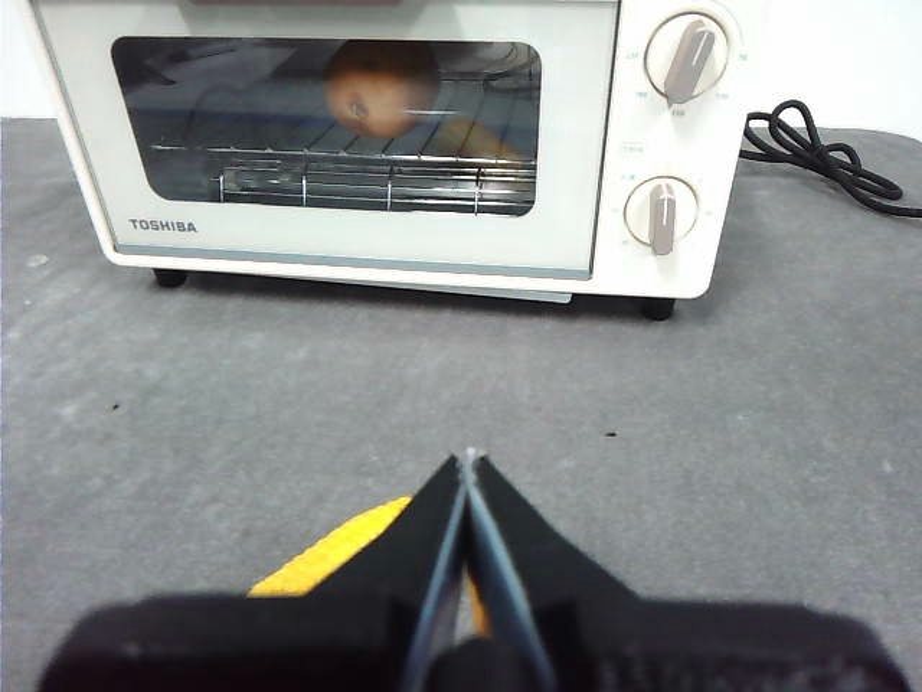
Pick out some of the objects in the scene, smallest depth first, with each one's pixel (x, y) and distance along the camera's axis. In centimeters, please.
1. round orange-brown object: [376, 88], 32.7 cm
2. white toaster oven: [536, 149], 33.2 cm
3. black power cord: [839, 162], 58.3 cm

